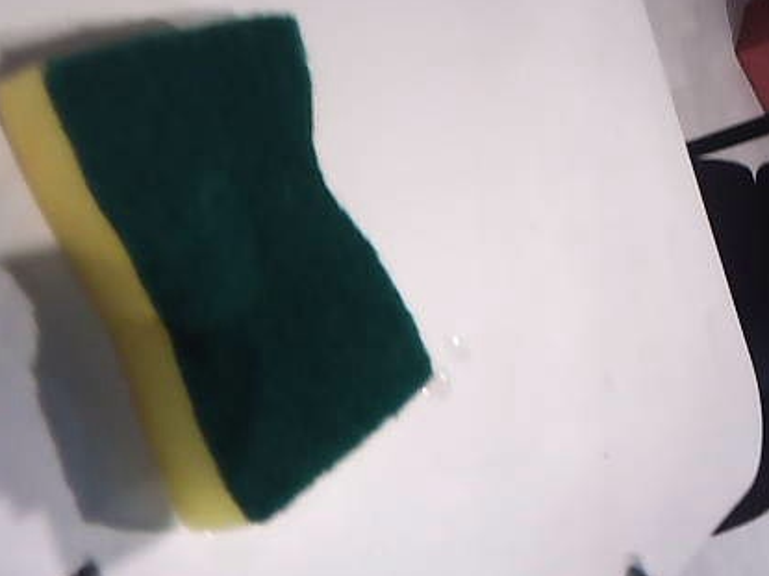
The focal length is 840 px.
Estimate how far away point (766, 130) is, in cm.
115.1
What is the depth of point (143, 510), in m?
0.187
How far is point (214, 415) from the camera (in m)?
0.175
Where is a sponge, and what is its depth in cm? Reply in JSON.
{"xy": [267, 341], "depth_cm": 18.6}
